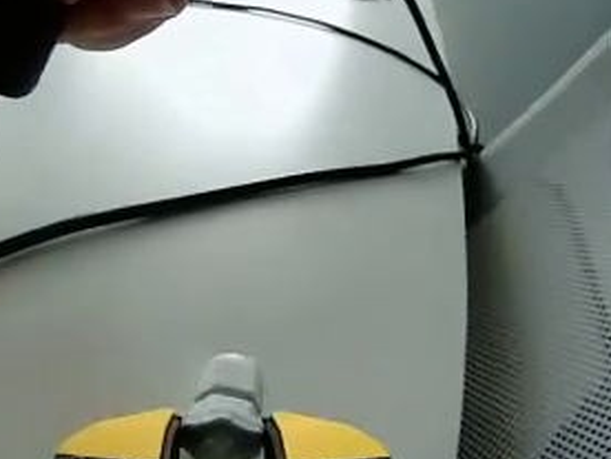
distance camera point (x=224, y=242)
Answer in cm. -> 19.2 cm
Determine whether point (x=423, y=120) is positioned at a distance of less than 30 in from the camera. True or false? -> true
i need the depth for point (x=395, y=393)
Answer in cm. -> 16.3 cm
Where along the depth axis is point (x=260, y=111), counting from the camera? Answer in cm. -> 29.6 cm
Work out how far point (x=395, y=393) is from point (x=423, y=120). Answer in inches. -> 10.9 in
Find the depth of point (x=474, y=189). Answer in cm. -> 34.6 cm
